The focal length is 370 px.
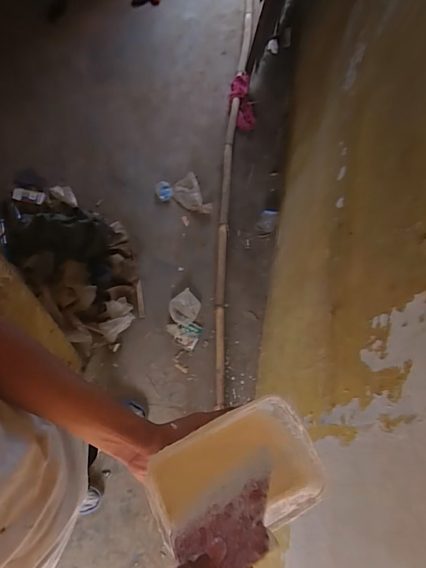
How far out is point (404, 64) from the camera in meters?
1.062

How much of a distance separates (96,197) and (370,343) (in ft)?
4.346

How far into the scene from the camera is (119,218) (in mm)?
1680

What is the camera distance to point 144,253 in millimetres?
1658

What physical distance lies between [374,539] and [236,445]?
0.436m

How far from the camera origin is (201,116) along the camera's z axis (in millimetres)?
1890

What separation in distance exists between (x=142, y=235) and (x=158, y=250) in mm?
100

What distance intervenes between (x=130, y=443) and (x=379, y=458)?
50.5 centimetres

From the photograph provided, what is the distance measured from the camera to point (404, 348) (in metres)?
0.688

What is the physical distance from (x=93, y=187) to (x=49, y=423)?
143.2cm

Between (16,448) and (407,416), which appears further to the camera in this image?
(407,416)

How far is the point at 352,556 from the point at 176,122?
1.775m

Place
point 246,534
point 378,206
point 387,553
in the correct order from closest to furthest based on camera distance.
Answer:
1. point 246,534
2. point 387,553
3. point 378,206

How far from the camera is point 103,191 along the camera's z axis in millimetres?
1690

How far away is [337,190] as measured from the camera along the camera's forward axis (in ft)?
3.959

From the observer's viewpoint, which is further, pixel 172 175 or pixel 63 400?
pixel 172 175

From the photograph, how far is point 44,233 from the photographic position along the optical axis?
1.318m

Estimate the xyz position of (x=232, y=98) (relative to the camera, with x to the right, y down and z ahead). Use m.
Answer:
(0.070, -0.832, 1.924)

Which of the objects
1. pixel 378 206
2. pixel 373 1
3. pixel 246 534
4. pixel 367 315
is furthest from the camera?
pixel 373 1

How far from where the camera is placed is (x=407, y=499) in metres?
0.567

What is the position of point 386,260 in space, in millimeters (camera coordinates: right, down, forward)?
(352, -37, 833)

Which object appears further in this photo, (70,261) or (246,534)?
(70,261)

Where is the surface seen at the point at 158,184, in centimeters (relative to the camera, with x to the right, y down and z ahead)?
(-26.0, -42.7, 174.3)
